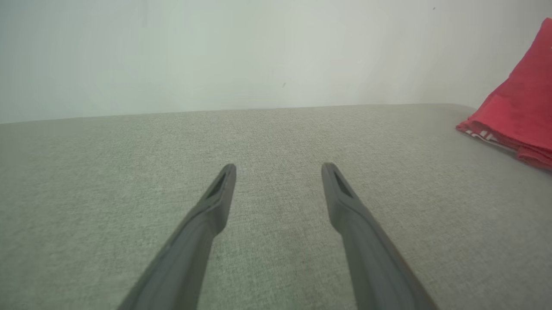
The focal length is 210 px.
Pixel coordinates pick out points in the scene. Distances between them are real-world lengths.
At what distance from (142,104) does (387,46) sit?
613mm

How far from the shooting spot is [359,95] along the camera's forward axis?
0.60 metres

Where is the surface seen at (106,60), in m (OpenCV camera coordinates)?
(-0.314, -0.190, 0.374)

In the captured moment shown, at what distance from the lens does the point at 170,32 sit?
0.38 m

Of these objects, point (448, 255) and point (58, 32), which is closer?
point (448, 255)

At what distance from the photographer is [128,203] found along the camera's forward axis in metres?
0.14

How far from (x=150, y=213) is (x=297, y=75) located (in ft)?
1.54

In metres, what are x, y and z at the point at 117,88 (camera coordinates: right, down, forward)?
(-0.315, -0.150, 0.404)

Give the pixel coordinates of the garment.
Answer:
[517,116]

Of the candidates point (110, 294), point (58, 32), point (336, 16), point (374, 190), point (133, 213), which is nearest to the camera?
point (110, 294)

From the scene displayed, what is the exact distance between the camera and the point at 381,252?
62 mm

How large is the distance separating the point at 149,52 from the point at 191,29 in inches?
3.62

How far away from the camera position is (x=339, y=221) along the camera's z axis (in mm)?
82

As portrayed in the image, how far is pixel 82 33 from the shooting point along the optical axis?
13.43 inches

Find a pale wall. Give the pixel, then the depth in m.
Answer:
(258, 52), 0.454 m

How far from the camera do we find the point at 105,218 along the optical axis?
5.11 inches

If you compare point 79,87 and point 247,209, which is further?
point 79,87

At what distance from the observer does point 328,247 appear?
0.13m

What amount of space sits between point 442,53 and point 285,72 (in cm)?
50.1
